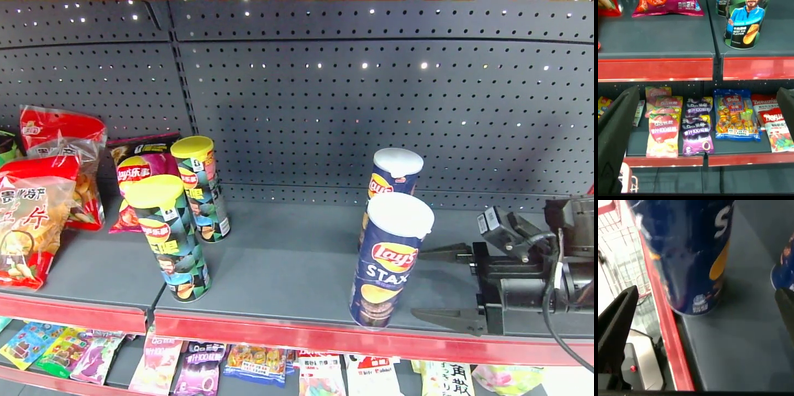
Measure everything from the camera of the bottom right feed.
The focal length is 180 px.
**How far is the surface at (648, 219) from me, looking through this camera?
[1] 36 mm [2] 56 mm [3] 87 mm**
[3] 87 mm

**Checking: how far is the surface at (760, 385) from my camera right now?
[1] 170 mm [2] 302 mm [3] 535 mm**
[1] 170 mm

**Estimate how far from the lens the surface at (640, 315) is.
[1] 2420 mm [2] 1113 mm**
[2] 1113 mm

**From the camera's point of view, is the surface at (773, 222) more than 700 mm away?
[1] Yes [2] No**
[2] No

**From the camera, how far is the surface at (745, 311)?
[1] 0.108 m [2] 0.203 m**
[2] 0.203 m

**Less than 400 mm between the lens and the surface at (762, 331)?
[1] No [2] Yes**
[2] Yes

